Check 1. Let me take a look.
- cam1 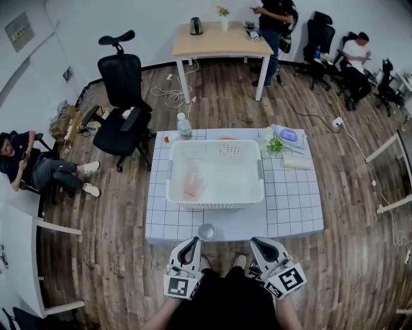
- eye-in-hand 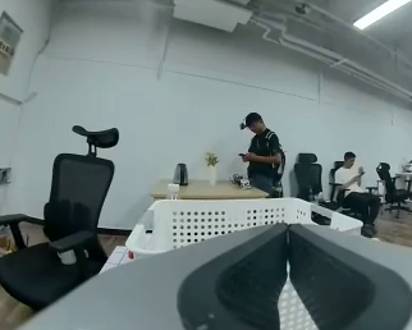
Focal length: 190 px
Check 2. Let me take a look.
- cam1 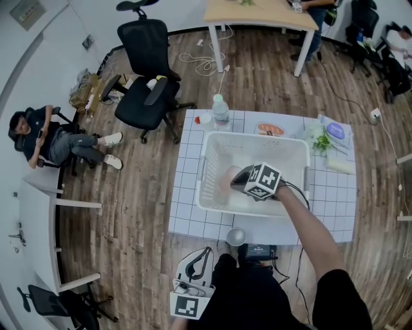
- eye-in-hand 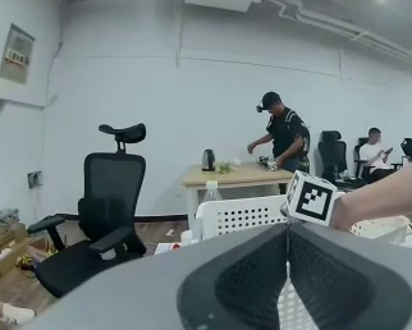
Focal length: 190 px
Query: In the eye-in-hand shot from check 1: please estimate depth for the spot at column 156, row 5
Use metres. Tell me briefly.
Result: Maybe 2.28 m.
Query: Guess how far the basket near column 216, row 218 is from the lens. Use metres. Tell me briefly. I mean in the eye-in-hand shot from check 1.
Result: Depth: 0.47 m.
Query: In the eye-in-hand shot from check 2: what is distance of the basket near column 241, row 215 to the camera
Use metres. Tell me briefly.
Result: Roughly 0.46 m.
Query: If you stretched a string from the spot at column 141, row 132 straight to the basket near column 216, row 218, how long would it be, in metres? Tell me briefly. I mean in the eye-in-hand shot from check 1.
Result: Best guess: 2.24 m.
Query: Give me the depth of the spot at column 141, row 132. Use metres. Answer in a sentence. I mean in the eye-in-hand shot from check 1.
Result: I'd estimate 2.49 m.
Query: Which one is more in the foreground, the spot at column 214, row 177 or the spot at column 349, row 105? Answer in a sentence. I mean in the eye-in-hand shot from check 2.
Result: The spot at column 214, row 177 is closer.
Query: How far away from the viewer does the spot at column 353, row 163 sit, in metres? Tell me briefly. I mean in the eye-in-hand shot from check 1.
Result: Around 2.53 m.
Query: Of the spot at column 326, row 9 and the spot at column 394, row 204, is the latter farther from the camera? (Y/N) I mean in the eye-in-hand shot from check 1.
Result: Y.
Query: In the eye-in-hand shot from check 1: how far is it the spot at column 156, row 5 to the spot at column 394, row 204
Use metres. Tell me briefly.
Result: Looks like 5.37 m.
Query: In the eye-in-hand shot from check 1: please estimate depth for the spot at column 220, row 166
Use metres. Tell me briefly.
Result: Roughly 2.63 m.
